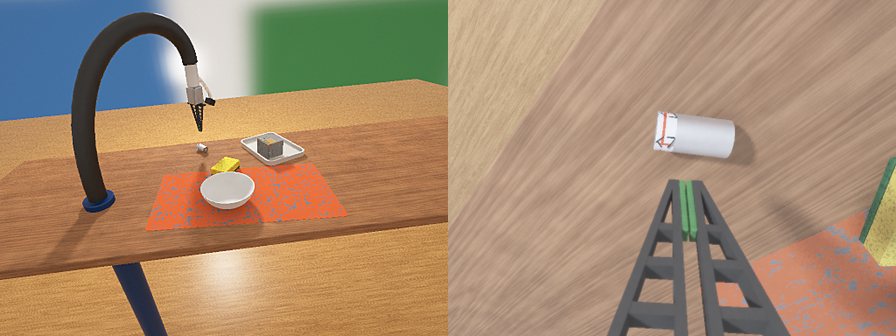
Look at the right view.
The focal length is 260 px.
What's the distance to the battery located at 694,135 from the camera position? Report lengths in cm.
16.2 cm
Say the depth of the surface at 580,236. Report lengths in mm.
253 mm
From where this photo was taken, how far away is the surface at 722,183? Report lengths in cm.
21.7 cm
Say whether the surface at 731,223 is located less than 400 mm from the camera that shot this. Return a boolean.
true
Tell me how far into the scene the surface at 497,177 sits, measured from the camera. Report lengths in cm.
20.7 cm
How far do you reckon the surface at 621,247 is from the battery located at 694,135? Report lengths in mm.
159 mm
